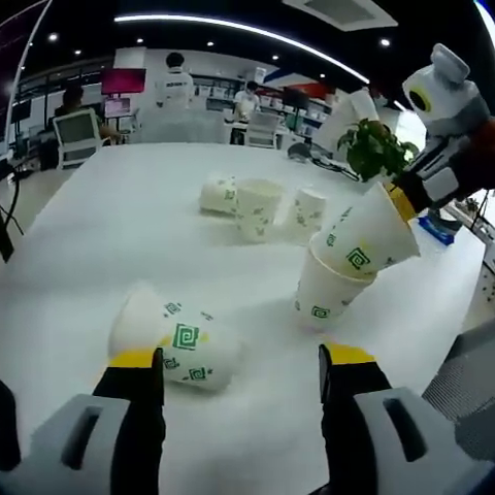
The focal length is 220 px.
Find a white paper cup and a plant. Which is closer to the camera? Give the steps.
White paper cup: at (219, 191), depth ≈ 36.1 cm
Plant: at (374, 150), depth ≈ 62.2 cm
Depths: 36.1 < 62.2
Closer: white paper cup
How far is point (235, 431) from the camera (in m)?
0.12
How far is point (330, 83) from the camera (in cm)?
447.9
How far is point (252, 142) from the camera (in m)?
2.88
